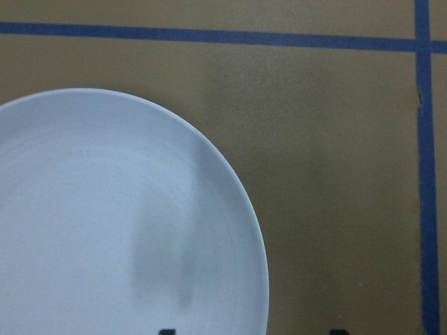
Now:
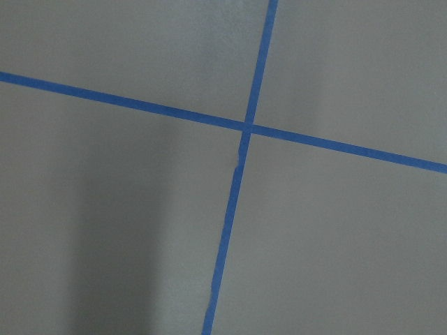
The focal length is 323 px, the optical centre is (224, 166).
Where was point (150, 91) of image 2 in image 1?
[265, 17]
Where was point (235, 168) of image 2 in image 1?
[419, 109]
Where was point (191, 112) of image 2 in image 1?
[331, 36]
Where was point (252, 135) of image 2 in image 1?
[433, 55]
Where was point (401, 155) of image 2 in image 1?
out of view
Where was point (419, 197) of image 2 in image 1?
out of view
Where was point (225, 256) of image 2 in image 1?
[436, 260]
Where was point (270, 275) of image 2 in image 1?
out of view
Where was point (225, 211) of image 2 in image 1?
[417, 181]
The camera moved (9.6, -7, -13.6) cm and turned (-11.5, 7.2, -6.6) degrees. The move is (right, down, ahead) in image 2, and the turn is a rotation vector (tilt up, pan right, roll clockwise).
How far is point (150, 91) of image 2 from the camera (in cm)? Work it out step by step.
In image 1: (265, 17)
Lens distortion: small
Corrected for the turn = (265, 17) rotated by (11.5, -7.2, 6.6) degrees = (249, -64)
Shift in y = -64 - 91 = -155 px
Pixels from centre = -64 - 166 = -230 px
Depth = (focal length × move down - pixels from centre × move ahead) / shift = (323 × (-7) - (-230) × (-13.6)) / (-155) = (-2261 - 3128) / (-155) = -5389 / (-155) = 34.8 cm
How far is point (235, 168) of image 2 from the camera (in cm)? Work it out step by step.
In image 1: (419, 109)
Lens distortion: small
Corrected for the turn = (419, 109) rotated by (11.5, -7.2, 6.6) degrees = (384, 66)
Shift in x = 384 - 235 = 149 px
Pixels from centre = 384 - 224 = 160 px
Depth = (focal length × move right - pixels from centre × move ahead) / shift = (323 × 9.6 - 160 × (-13.6)) / 149 = (3100.8 - (-2176)) / 149 = 5276.8 / 149 = 35.4 cm
